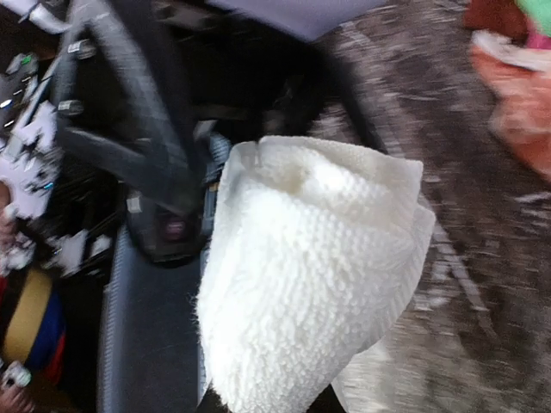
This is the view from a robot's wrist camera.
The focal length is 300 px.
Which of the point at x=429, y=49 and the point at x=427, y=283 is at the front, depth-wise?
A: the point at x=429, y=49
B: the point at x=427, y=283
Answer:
B
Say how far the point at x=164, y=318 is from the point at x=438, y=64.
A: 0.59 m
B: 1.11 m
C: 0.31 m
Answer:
A
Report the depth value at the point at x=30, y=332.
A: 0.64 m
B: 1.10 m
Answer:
A
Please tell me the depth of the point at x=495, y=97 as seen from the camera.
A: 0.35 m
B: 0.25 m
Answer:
B
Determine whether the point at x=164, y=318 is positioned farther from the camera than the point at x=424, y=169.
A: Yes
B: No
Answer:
A
